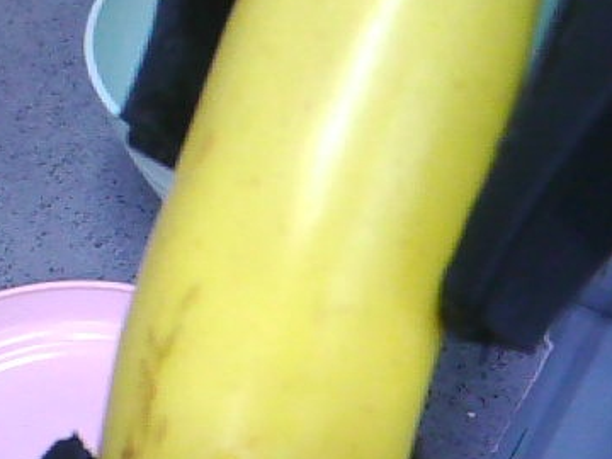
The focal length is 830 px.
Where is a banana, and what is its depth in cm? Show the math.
Location: (281, 337)
Opposite edges: (130, 316), (426, 383)
Size in pixels = sqrt((426 - 130)^2 + (383 - 316)^2) = 303 px
True size ≈ 3.5 cm
Depth = focal length * true size / size in pixels = 830 * 3.5 / 303 = 9.6 cm
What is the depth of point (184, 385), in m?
0.089
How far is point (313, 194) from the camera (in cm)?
8.7
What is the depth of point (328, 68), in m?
0.087
